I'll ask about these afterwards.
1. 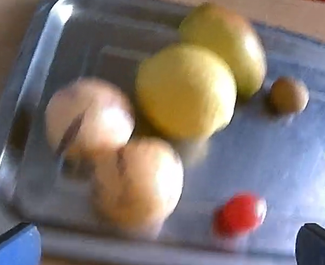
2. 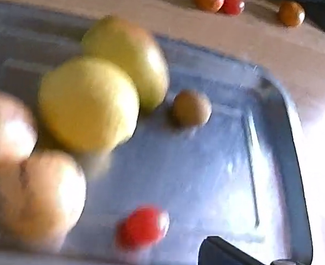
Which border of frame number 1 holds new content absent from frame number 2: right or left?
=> left
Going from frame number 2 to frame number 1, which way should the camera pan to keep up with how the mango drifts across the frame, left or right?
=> right
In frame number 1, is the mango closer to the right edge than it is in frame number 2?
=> yes
